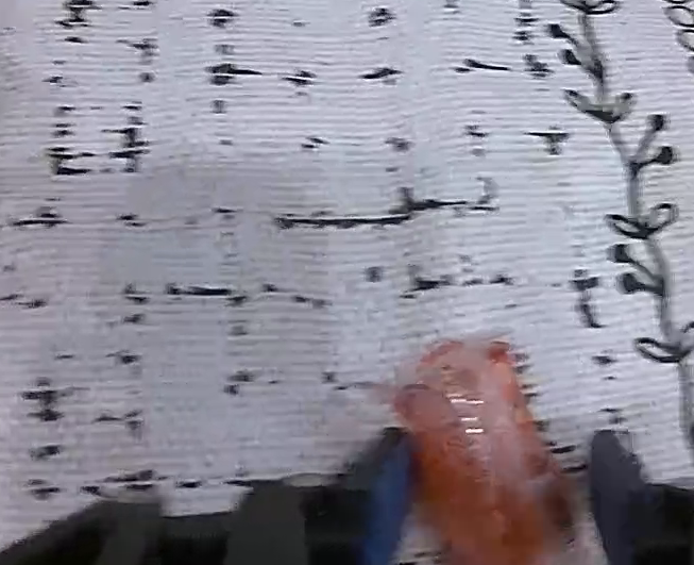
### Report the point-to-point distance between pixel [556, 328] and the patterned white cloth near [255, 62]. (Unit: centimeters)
approx 9.9 centimeters

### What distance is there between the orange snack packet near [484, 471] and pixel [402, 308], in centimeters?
I get 4.4 centimeters.

